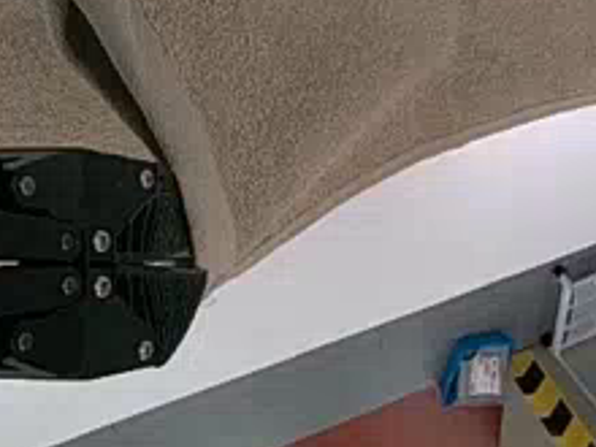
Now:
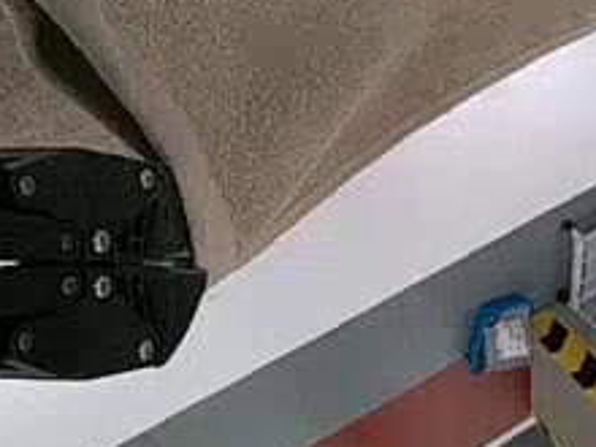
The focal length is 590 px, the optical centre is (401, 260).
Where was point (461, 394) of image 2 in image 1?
[431, 421]
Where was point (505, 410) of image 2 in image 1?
[472, 443]
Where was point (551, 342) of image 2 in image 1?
[526, 384]
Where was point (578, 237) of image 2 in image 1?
[567, 283]
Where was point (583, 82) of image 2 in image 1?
[536, 173]
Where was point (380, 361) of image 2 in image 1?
[352, 379]
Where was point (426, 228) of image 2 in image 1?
[359, 295]
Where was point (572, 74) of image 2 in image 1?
[524, 165]
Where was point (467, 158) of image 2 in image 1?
[406, 233]
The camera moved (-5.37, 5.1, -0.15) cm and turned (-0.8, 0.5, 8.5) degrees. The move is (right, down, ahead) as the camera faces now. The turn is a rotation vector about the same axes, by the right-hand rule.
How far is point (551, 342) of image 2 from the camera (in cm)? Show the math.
Match in image 1: (526, 384)
Lens distortion: small
Without the rotation = (526, 384) rotated by (0.8, -0.5, -8.5) degrees = (537, 356)
Shift in x = 537 - 551 = -14 px
Pixels from centre = 537 - 401 = 136 px
Depth = (focal length · move right - pixels from centre · move ahead) / shift = (590 · (-5.37) - 136 · (-0.15)) / (-14) = (-3168.3 - (-20.4)) / (-14) = -3147.9 / (-14) = 224.8 cm
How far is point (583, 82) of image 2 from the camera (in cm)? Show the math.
Match in image 1: (536, 173)
Lens distortion: small
Without the rotation = (536, 173) rotated by (0.8, -0.5, -8.5) degrees = (516, 146)
Shift in x = 516 - 583 = -67 px
Pixels from centre = 516 - 401 = 115 px
Depth = (focal length · move right - pixels from centre · move ahead) / shift = (590 · (-5.37) - 115 · (-0.15)) / (-67) = (-3168.3 - (-17.25)) / (-67) = -3151.05 / (-67) = 47.0 cm
